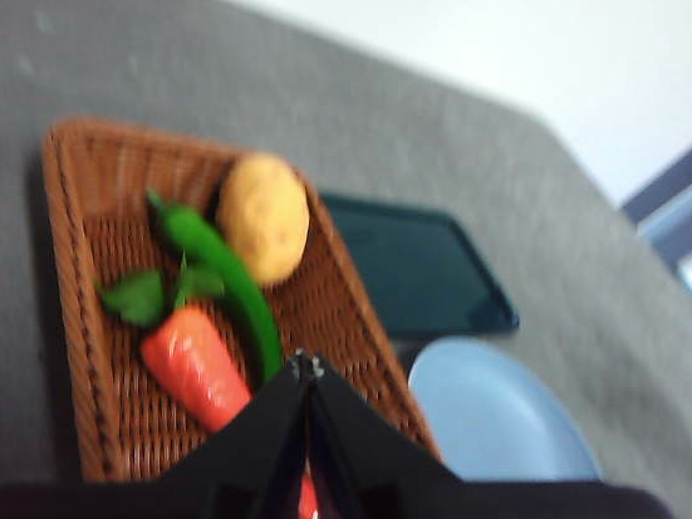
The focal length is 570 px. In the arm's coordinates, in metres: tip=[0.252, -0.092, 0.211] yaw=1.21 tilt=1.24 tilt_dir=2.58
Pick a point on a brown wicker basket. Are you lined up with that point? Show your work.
Brown wicker basket: pixel (72, 269)
Where the gripper would land if lowered straight down: below the picture
Offset right in the picture ≈ -0.056 m
Offset up in the picture ≈ 0.134 m
Picture right, in the arm's axes = (cos(yaw), sin(yaw)) = (cos(1.21), sin(1.21)) = (0.353, 0.936)
Picture up, in the arm's axes = (-sin(yaw), cos(yaw)) = (-0.936, 0.353)
Move = offset right × picture right + offset up × picture up = -0.056 × (0.353, 0.936) + 0.134 × (-0.936, 0.353) = (-0.145, -0.005) m
Goal = tip + move = (0.252, -0.092) + (-0.145, -0.005) = (0.107, -0.097) m
Distance to move = √((-0.145)² + (-0.005)²) = 0.145 m
Lined up (within 0.02 m)? 0.145 ≥ 0.02, so no
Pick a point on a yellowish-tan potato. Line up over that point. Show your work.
Yellowish-tan potato: pixel (263, 216)
Where the gripper would land if lowered straight down: below the picture
Offset right in the picture ≈ 0.039 m
Offset up in the picture ≈ 0.222 m
Picture right, in the arm's axes = (cos(yaw), sin(yaw)) = (cos(1.21), sin(1.21)) = (0.353, 0.936)
Picture up, in the arm's axes = (-sin(yaw), cos(yaw)) = (-0.936, 0.353)
Move = offset right × picture right + offset up × picture up = 0.039 × (0.353, 0.936) + 0.222 × (-0.936, 0.353) = (-0.194, 0.115) m
Goal = tip + move = (0.252, -0.092) + (-0.194, 0.115) = (0.058, 0.023) m
Distance to move = √((-0.194)² + 0.115²) = 0.226 m
Lined up before the move (within 0.02 m)? 0.226 ≥ 0.02, so no
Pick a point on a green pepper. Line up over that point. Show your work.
Green pepper: pixel (224, 278)
Where the gripper would land if lowered straight down: below the picture
Offset right in the picture ≈ 0.029 m
Offset up in the picture ≈ 0.188 m
Picture right, in the arm's axes = (cos(yaw), sin(yaw)) = (cos(1.21), sin(1.21)) = (0.353, 0.936)
Picture up, in the arm's axes = (-sin(yaw), cos(yaw)) = (-0.936, 0.353)
Move = offset right × picture right + offset up × picture up = 0.029 × (0.353, 0.936) + 0.188 × (-0.936, 0.353) = (-0.166, 0.094) m
Goal = tip + move = (0.252, -0.092) + (-0.166, 0.094) = (0.086, 0.002) m
Distance to move = √((-0.166)² + 0.094²) = 0.191 m
Lined up before the move (within 0.02 m)? 0.191 ≥ 0.02, so no
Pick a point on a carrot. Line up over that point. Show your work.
Carrot: pixel (194, 365)
Where the gripper would land if lowered straight down: below the picture
Offset right in the picture ≈ 0.019 m
Offset up in the picture ≈ 0.115 m
Picture right, in the arm's axes = (cos(yaw), sin(yaw)) = (cos(1.21), sin(1.21)) = (0.353, 0.936)
Picture up, in the arm's axes = (-sin(yaw), cos(yaw)) = (-0.936, 0.353)
Move = offset right × picture right + offset up × picture up = 0.019 × (0.353, 0.936) + 0.115 × (-0.936, 0.353) = (-0.101, 0.058) m
Goal = tip + move = (0.252, -0.092) + (-0.101, 0.058) = (0.151, -0.034) m
Distance to move = √((-0.101)² + 0.058²) = 0.116 m
Lined up before the move (within 0.02 m)? 0.116 ≥ 0.02, so no
